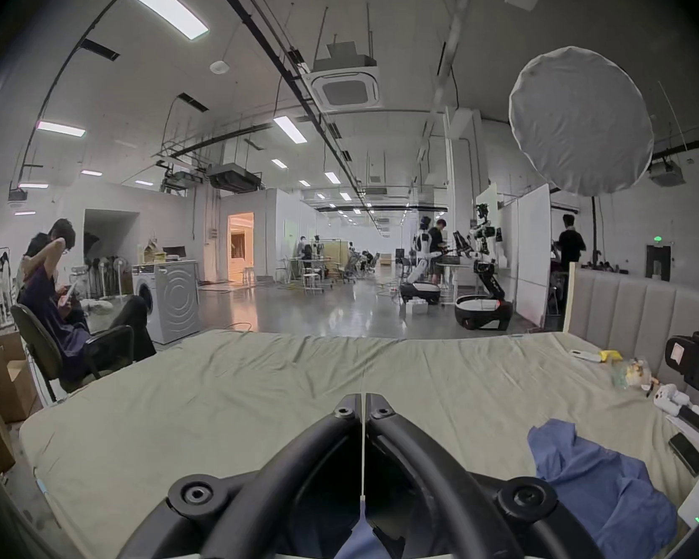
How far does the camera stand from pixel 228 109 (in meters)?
4.241

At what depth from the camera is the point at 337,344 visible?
0.999 meters

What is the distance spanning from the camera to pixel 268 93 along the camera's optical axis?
3.786 metres

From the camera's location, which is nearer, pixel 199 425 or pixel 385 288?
pixel 199 425

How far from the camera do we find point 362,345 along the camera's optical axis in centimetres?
98.2

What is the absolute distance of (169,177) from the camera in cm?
533.2

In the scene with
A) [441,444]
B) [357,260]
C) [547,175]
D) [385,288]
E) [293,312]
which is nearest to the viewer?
[441,444]

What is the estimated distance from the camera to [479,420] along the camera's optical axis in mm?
447

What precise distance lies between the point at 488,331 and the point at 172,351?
9.543 feet

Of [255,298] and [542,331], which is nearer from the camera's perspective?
[542,331]

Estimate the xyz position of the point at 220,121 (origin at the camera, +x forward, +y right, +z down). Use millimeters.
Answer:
(4637, -3280, -3984)

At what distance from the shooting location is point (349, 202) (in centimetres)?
763.5

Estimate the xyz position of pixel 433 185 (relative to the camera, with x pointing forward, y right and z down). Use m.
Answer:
(6.887, 2.621, -2.993)

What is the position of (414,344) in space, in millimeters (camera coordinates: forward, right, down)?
(974, 278, 280)

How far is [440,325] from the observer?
2.842 m

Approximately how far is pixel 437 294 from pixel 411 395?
359.6 cm

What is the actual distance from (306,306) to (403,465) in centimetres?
423.9

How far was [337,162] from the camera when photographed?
6.994 m

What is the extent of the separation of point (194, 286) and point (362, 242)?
17.952ft

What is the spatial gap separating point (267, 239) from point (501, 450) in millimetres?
7334

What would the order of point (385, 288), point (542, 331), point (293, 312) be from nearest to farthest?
point (542, 331) < point (293, 312) < point (385, 288)

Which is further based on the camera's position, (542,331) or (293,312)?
(293,312)

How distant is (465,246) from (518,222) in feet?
4.392
